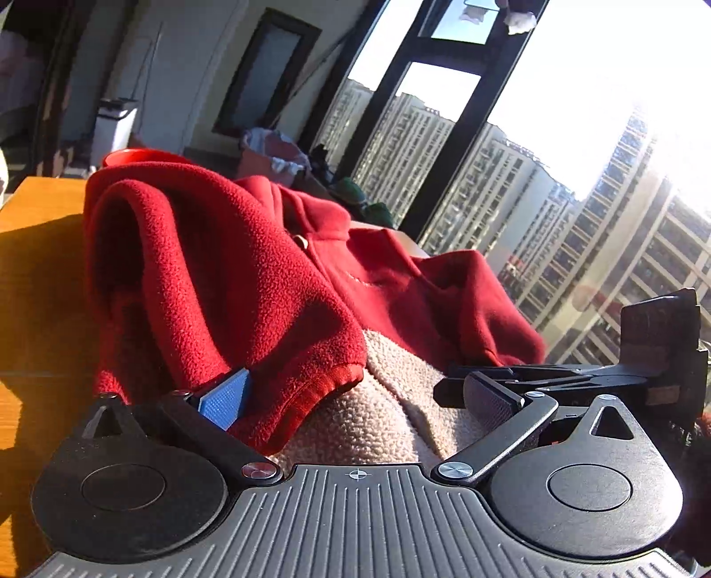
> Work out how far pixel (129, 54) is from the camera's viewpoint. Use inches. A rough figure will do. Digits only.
49
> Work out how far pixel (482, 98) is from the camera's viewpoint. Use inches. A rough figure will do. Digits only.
43
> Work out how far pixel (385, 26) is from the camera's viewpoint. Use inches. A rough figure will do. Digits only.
68
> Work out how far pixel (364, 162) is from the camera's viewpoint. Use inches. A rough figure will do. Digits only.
70
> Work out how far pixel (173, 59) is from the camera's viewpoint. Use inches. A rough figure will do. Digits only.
57
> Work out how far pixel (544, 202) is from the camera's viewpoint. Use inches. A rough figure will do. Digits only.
39
